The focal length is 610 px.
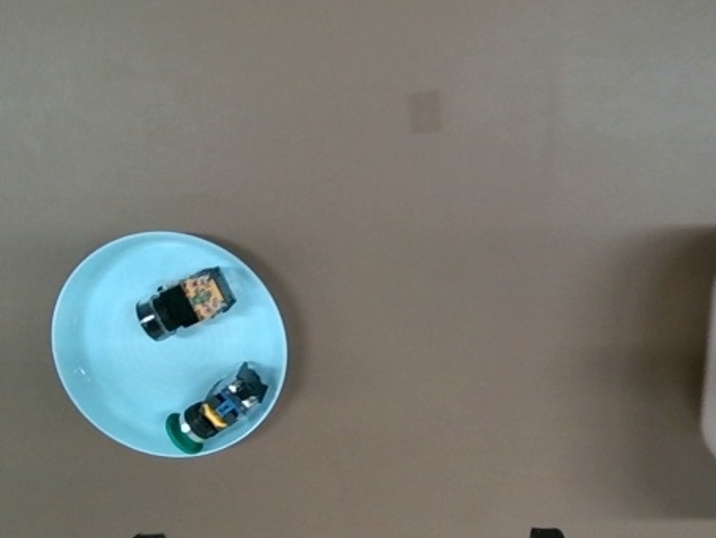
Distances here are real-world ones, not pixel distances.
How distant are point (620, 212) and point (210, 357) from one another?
0.35 metres

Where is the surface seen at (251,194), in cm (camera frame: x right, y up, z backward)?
(-8.2, 5.6, -48.3)

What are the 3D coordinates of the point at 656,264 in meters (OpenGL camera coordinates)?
(0.238, 0.004, -0.475)

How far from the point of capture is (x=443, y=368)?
498mm

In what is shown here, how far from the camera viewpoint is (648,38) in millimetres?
449

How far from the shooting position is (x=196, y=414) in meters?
0.48

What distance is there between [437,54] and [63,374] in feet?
1.26

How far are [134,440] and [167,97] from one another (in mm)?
275

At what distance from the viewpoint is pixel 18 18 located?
18.51 inches

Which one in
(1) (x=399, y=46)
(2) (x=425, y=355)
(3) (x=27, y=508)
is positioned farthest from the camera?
(3) (x=27, y=508)

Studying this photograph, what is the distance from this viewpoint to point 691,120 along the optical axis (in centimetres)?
45.6

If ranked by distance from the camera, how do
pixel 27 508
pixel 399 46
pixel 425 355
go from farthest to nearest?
pixel 27 508, pixel 425 355, pixel 399 46

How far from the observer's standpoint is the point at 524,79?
0.46m

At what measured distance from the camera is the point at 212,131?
0.48 meters

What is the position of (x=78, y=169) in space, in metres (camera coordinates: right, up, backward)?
(-0.215, 0.076, -0.487)

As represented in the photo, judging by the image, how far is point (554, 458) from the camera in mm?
506

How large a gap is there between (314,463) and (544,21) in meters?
0.39

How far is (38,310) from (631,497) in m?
0.53

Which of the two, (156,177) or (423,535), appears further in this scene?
(423,535)

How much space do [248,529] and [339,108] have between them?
1.199 feet

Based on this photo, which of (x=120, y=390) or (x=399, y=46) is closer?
(x=399, y=46)

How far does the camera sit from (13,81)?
478mm

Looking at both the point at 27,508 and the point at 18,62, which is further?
the point at 27,508
